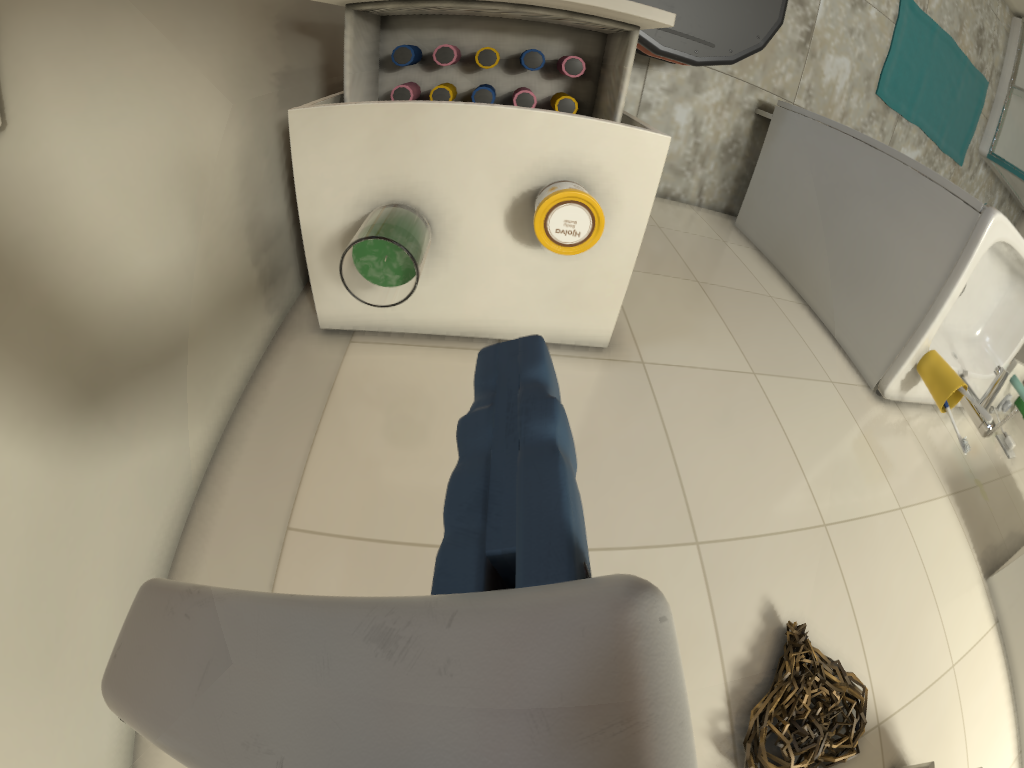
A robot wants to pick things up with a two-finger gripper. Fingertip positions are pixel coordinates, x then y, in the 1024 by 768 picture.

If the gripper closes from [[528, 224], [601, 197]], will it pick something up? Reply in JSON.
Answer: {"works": true}

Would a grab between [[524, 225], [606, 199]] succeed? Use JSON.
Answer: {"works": true}

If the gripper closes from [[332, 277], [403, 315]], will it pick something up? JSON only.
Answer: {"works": false, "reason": "slips"}

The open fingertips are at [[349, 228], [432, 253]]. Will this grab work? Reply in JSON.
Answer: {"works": true}

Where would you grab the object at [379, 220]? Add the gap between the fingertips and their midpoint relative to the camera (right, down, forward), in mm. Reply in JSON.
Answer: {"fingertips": [[355, 227], [429, 261]], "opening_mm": 90, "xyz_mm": [-128, -150, 414]}

